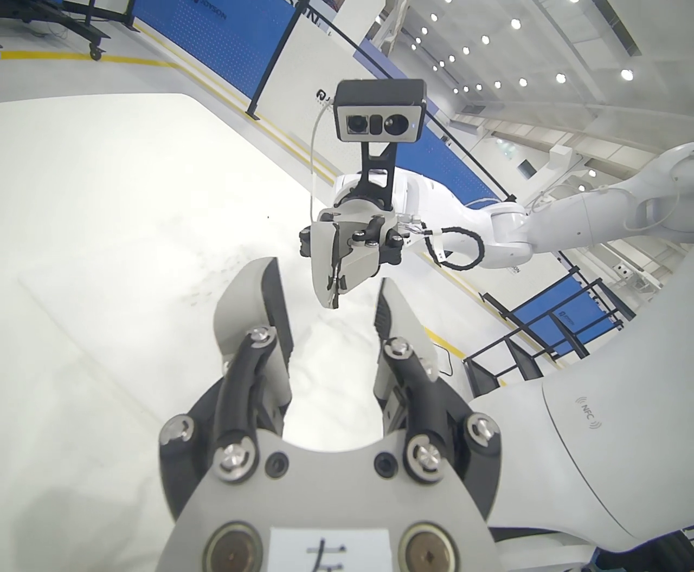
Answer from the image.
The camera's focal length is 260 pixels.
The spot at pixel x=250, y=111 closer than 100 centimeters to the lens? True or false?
False
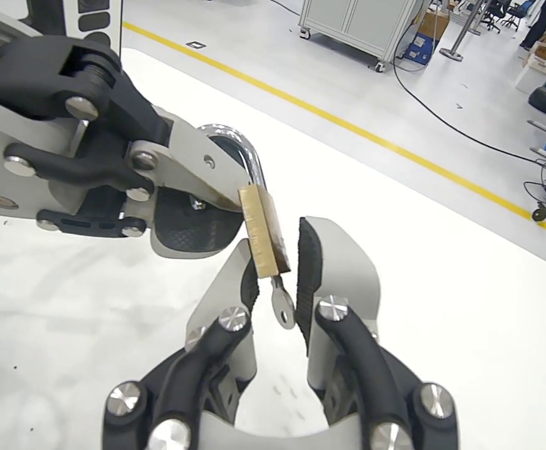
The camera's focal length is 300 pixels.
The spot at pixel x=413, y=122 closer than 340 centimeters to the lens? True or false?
True
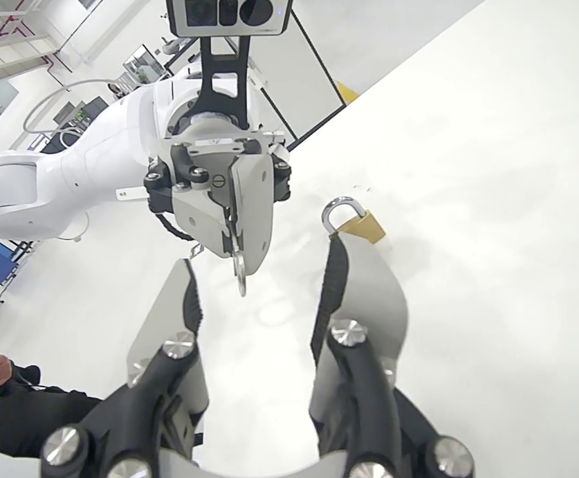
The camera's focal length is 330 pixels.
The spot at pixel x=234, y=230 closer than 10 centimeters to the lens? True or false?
False
